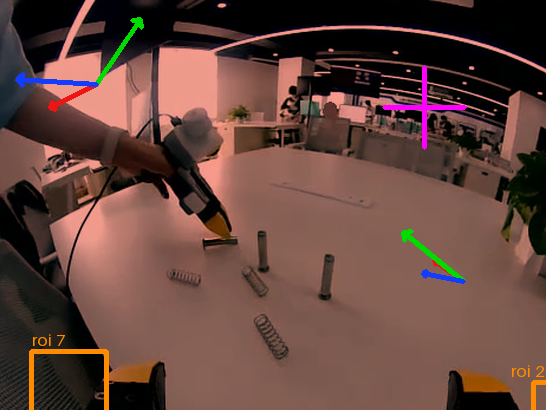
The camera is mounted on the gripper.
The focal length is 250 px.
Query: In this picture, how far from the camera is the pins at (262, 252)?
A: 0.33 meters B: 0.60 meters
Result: A
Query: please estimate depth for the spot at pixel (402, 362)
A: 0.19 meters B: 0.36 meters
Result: A
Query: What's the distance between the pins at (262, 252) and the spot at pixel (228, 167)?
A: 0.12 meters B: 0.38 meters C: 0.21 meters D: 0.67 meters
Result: D
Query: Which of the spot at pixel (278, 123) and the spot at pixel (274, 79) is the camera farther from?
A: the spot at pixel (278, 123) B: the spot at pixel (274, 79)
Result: B
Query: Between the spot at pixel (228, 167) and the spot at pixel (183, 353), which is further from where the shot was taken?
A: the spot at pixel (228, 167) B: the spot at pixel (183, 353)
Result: A
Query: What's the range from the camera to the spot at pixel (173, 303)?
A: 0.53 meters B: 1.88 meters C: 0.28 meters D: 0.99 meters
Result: C
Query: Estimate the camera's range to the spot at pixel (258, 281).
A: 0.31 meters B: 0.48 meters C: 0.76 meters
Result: A
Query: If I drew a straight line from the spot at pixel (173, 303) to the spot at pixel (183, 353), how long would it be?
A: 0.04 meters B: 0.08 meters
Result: B
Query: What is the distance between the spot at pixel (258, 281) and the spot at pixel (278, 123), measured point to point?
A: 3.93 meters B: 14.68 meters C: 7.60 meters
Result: A
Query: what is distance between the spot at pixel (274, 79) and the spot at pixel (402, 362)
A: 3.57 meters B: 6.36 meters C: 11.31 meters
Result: B
